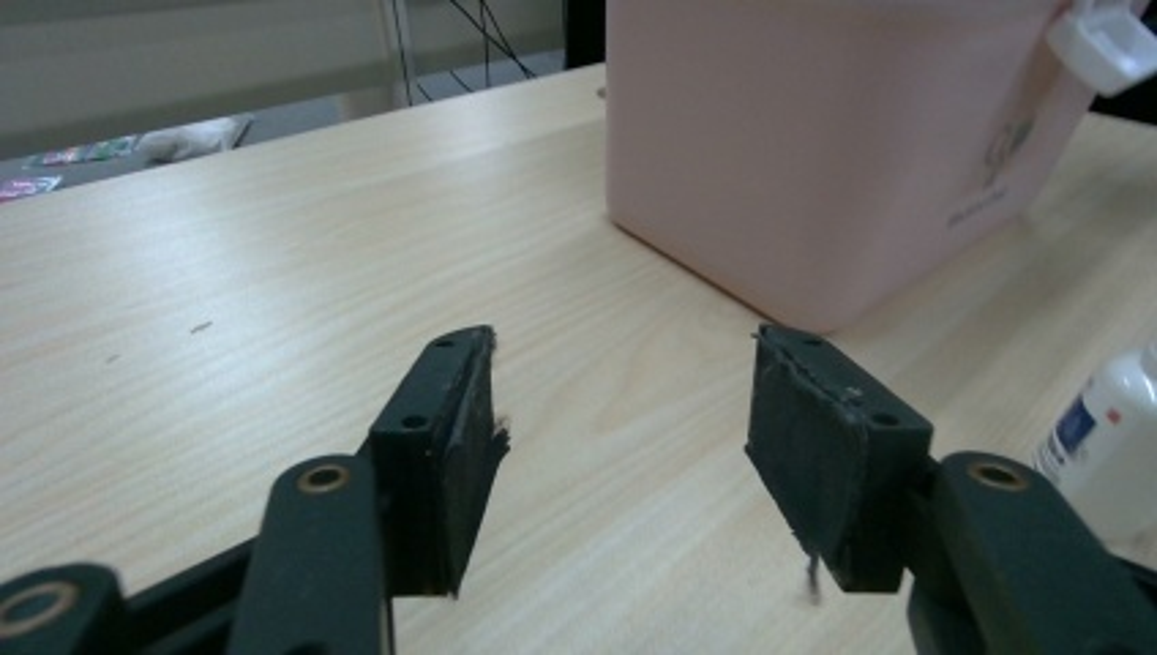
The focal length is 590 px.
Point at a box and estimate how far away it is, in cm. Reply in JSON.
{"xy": [806, 135], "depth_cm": 21.0}
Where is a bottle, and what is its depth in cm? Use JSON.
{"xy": [1106, 438], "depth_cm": 16.4}
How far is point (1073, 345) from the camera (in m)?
0.252
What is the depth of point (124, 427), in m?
0.210
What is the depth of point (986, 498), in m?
0.062
